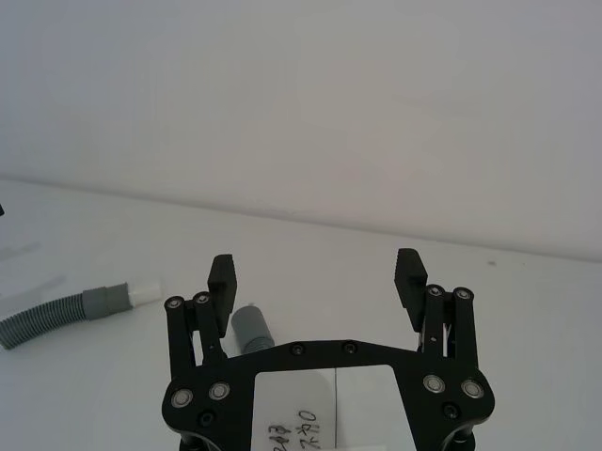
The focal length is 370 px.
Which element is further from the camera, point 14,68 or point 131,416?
point 14,68

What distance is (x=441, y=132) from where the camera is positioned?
1.302ft

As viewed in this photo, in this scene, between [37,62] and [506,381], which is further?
[37,62]

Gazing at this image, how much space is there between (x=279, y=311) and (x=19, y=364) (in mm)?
219

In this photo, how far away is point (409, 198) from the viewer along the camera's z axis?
445 mm

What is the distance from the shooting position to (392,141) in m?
0.414

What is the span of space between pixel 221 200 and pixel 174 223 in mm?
72

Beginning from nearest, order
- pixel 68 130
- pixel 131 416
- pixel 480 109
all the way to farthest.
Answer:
pixel 131 416 < pixel 480 109 < pixel 68 130

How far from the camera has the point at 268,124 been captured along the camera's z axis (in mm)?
439

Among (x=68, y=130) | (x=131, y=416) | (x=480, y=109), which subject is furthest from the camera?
(x=68, y=130)

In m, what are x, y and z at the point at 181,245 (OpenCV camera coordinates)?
(-0.146, 0.024, 0.441)

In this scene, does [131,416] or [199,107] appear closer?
[131,416]

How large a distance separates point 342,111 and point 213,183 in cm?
20.2

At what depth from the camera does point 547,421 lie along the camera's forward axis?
0.860 ft

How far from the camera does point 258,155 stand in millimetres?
464

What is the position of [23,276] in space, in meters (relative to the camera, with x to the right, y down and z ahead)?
(-0.296, 0.054, 0.387)

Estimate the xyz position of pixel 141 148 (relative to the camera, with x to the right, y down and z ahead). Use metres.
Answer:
(-0.219, -0.104, 0.501)

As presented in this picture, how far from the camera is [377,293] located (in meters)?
0.383

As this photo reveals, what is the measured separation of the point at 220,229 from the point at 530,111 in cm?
37.0

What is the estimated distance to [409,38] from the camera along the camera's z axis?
0.357 metres

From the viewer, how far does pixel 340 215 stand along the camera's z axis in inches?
18.92

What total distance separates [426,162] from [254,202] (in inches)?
8.92

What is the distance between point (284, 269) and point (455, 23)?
11.76 inches
